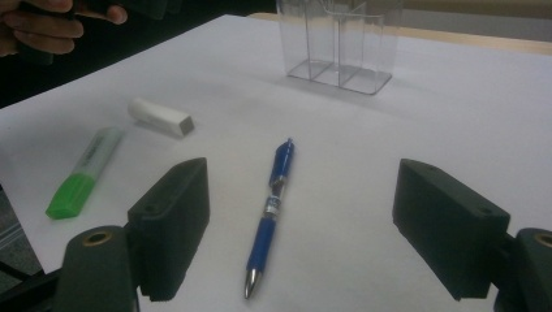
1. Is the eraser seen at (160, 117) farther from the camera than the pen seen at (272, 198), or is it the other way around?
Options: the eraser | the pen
the eraser
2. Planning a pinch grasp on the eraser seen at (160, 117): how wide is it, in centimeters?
2.3 cm
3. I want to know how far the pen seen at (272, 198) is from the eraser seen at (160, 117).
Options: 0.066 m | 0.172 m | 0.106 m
0.172 m
